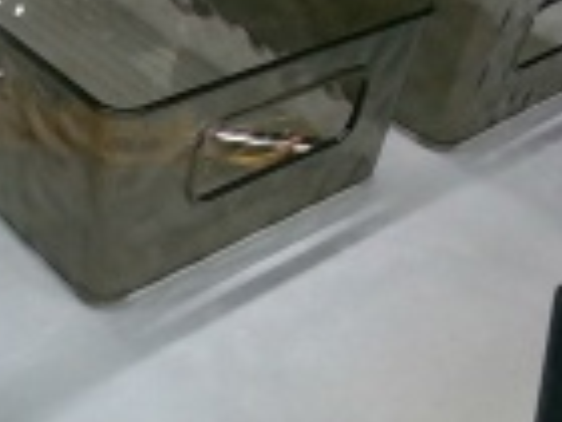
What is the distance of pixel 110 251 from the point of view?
27.2 cm

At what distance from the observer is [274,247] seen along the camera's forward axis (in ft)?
1.080

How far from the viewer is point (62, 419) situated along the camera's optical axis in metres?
0.246

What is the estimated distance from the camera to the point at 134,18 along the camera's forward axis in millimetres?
453

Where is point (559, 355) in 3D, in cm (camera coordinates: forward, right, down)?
(9.7, 2.9, 1.6)

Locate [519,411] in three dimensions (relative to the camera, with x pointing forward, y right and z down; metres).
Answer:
(0.288, 0.074, 0.064)

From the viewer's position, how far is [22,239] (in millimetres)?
304

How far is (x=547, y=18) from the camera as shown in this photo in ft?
1.359

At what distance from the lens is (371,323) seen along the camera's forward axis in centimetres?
30.8

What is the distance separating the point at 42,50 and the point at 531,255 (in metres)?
0.237

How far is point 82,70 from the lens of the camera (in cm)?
40.3

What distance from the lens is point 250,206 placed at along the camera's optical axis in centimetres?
31.5

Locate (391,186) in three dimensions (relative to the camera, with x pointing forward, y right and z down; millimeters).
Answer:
(377, 44, -9)

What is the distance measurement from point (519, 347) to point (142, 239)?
0.446ft
